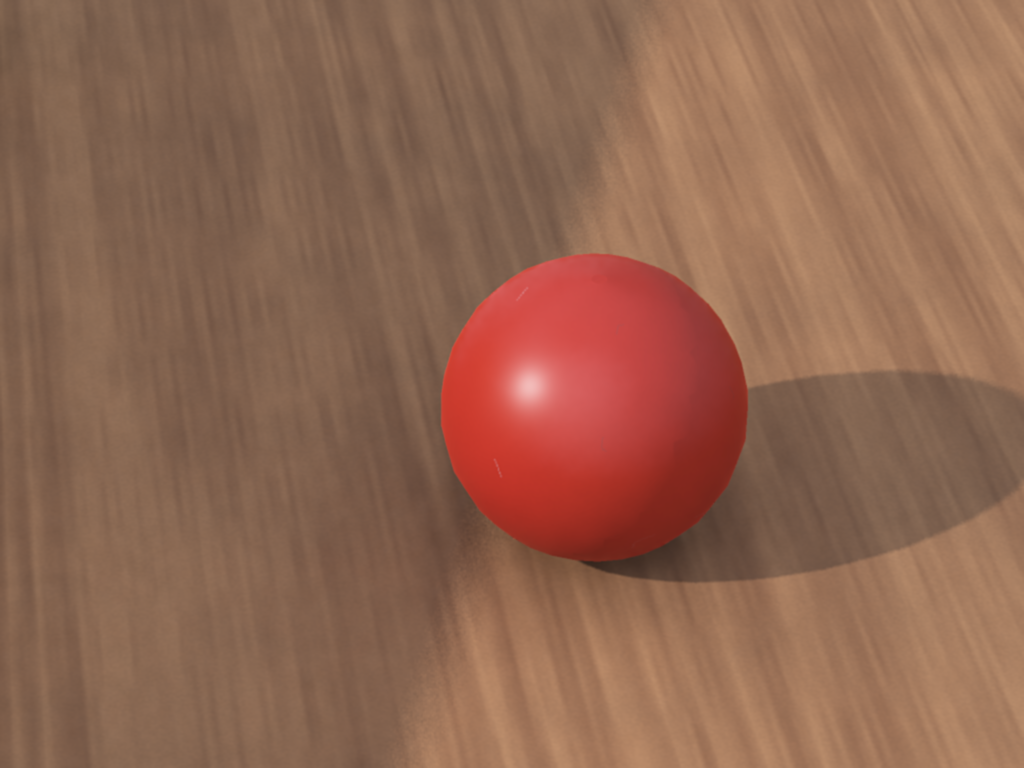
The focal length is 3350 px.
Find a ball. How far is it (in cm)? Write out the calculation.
Pixel: (594, 407)
Opposite edges: (441, 407), (747, 407)
Span in pixels = 747 - 441 = 306 px
Actual span ~ 5.6 cm
Depth = focal length * actual span / span in pixels = 3350 * 5.6 / 306 = 61.3 cm
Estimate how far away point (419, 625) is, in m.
0.610
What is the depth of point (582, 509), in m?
0.597
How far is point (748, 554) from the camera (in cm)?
62.9
